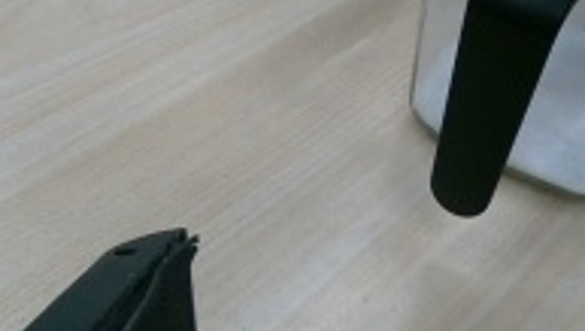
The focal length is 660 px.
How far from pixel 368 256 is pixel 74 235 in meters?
0.08

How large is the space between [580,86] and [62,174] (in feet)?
0.46

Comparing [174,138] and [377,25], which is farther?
[377,25]

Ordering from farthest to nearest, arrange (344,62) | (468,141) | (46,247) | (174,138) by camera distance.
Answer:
(344,62) > (174,138) > (46,247) > (468,141)

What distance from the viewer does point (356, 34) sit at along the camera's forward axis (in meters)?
0.24

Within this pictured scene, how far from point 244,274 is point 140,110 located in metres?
0.07

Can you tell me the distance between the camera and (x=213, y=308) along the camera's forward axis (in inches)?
6.36

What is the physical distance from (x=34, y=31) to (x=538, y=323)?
18.7 cm

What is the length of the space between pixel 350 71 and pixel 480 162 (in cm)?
8.6

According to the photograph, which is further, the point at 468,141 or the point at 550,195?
the point at 550,195

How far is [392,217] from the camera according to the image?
17.9cm

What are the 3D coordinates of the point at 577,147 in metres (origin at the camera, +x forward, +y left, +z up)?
(0.167, -0.076, 0.005)

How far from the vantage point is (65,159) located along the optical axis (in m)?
0.20

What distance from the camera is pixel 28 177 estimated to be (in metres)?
0.19

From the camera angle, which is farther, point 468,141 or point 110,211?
point 110,211

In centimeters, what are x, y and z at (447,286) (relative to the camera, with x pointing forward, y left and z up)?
(16.3, -4.0, -3.1)

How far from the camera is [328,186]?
0.616 ft

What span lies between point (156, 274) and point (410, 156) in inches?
4.77

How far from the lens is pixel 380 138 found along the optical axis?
7.88 inches

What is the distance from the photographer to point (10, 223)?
0.593ft

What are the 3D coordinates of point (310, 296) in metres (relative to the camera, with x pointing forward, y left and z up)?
(0.163, -0.005, -0.033)

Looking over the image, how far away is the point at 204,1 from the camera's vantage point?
0.818 ft

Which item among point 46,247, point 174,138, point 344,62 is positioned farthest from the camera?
point 344,62
